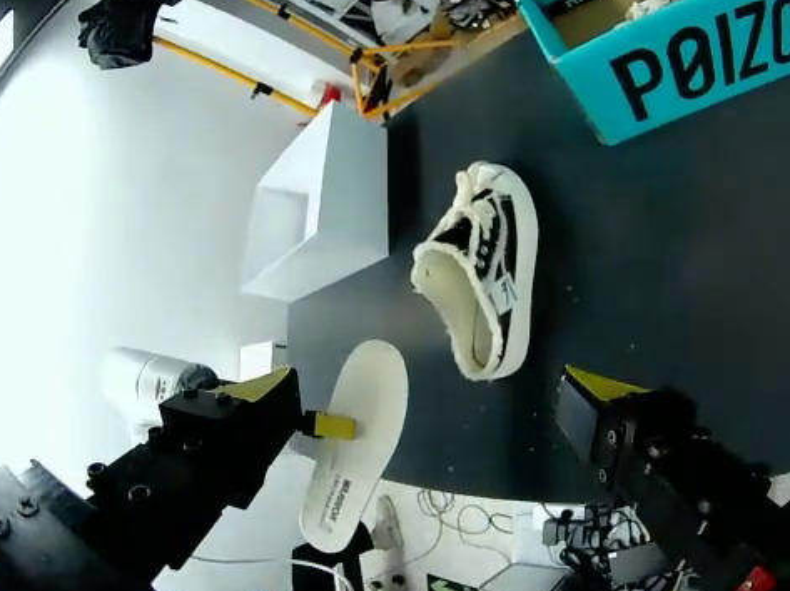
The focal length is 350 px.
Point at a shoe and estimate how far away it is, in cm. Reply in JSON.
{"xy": [480, 281], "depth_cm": 33.6}
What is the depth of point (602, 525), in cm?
67.7
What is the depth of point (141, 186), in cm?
126.2
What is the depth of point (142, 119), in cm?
129.1
